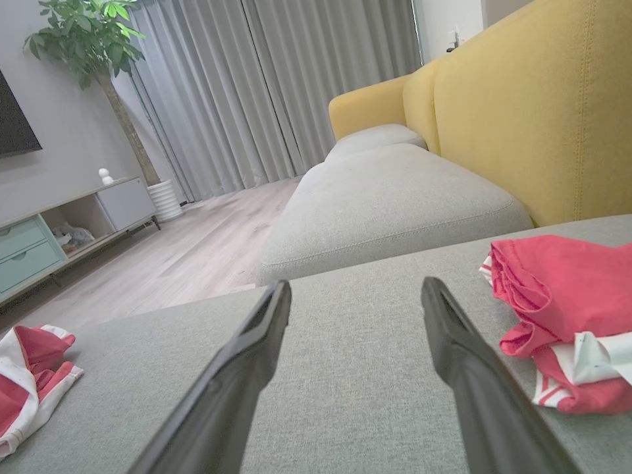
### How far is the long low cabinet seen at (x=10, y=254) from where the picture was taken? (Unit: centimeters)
188.4 centimeters

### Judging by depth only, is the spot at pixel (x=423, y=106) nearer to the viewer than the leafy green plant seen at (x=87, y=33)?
Yes

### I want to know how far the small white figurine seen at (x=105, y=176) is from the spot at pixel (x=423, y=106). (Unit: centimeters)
256.8 centimeters

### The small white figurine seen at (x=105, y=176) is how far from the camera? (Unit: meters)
2.852 meters

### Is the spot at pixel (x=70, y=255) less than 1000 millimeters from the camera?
No

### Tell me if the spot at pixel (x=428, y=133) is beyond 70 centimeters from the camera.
Yes

